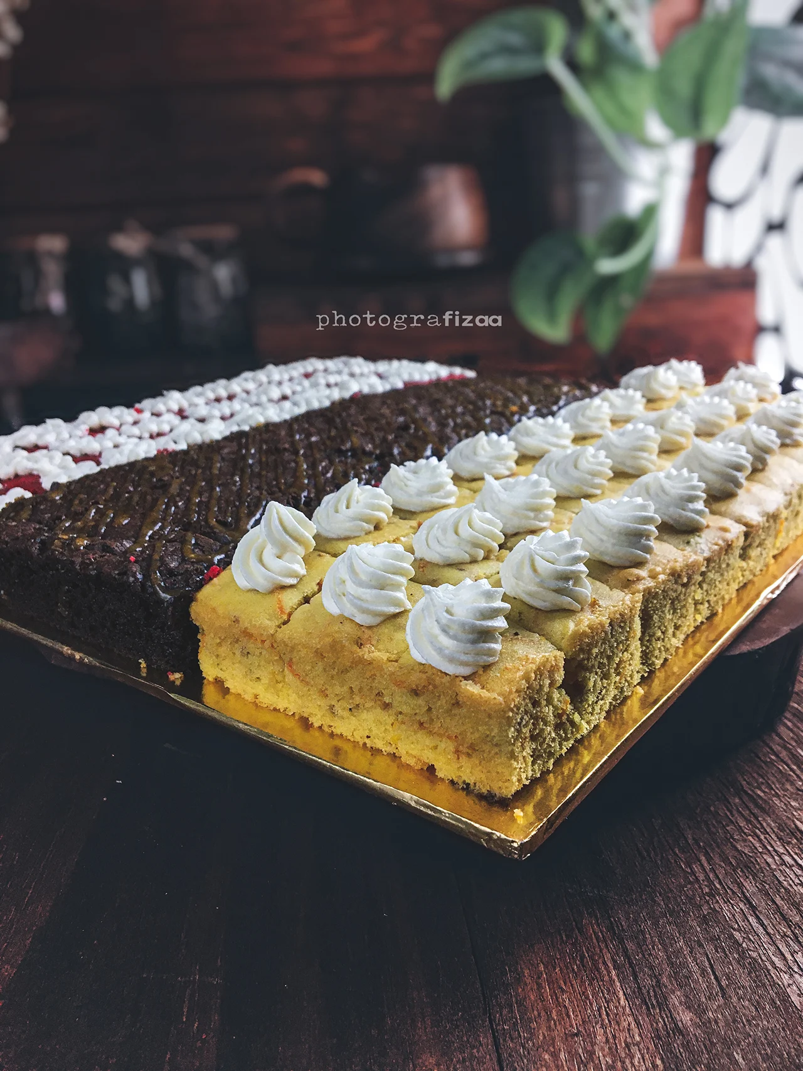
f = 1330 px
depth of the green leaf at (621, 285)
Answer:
0.719m.
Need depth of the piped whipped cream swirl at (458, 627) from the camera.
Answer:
0.409m.
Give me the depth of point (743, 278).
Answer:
0.793m.
